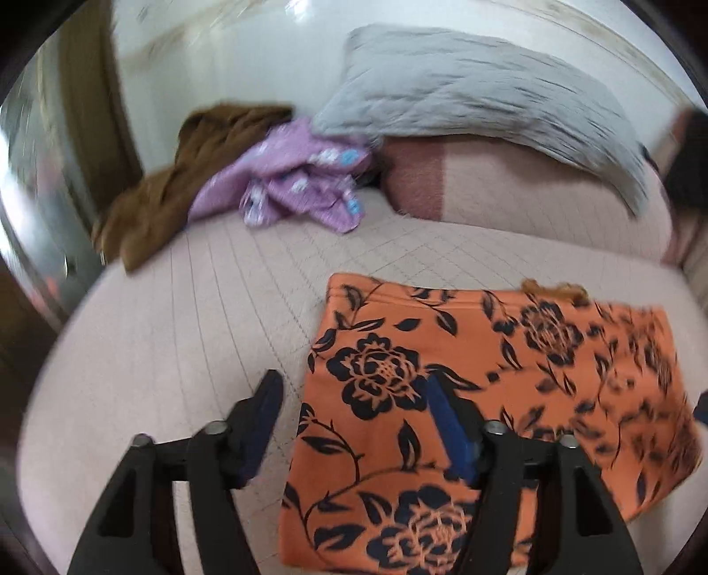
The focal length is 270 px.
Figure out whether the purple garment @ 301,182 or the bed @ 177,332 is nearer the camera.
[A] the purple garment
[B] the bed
[B]
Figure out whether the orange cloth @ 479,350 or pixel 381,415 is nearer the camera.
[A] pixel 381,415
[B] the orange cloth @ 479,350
[A]
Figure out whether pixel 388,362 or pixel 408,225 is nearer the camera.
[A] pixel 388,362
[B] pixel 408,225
[A]
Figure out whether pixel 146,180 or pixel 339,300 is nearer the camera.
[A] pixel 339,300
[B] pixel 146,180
[A]
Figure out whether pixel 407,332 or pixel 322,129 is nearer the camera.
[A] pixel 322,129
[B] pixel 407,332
[B]
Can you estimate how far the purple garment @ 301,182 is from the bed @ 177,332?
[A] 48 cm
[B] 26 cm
[B]
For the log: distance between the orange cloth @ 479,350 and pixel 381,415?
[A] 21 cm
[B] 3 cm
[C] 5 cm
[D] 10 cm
[D]
